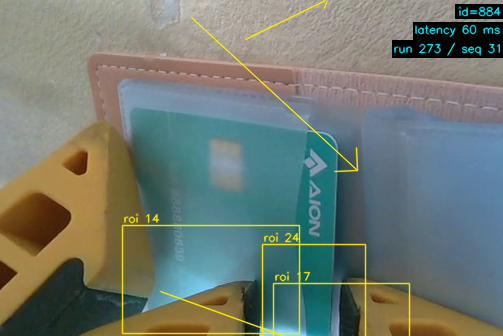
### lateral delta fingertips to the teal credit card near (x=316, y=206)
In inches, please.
0.1 in to the right

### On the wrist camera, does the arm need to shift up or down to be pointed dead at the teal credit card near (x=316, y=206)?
up

